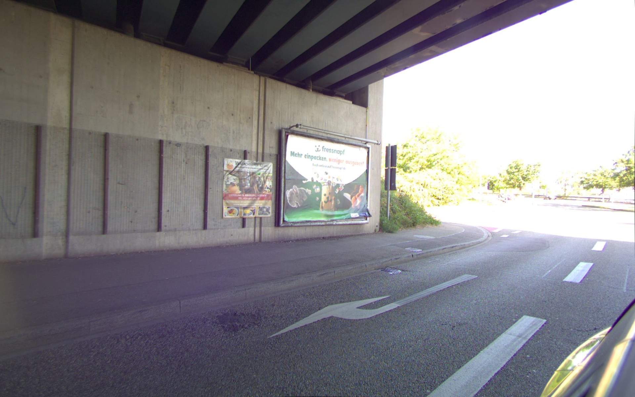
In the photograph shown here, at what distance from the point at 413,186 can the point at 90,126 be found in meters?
45.4

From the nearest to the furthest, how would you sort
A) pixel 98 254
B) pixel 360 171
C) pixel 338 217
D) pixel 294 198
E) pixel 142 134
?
pixel 98 254 → pixel 142 134 → pixel 294 198 → pixel 338 217 → pixel 360 171

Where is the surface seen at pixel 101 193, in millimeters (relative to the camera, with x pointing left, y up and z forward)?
(4310, 34, 6678)

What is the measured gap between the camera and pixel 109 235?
6793mm

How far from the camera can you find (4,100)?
5728mm

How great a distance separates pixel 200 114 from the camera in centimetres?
801

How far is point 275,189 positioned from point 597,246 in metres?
10.7

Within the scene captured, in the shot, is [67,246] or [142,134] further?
[142,134]

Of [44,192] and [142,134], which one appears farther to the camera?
[142,134]

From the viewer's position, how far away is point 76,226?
6427 millimetres

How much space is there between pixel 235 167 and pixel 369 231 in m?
5.72

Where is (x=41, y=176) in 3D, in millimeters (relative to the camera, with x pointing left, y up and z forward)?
(5005, 315, 6051)

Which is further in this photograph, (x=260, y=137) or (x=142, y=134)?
(x=260, y=137)

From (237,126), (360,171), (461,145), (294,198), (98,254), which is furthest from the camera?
(461,145)

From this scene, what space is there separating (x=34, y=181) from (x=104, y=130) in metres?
1.50

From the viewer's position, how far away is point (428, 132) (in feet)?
199

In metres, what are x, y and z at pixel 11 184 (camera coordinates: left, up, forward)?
(5.33, 0.17, 5.81)

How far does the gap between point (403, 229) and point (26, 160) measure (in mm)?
11719

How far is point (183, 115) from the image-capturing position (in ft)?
25.3

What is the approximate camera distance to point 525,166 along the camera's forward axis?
4940cm

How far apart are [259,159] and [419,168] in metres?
53.4

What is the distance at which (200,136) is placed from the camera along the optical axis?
8.00m

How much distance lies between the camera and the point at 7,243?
5.79 metres
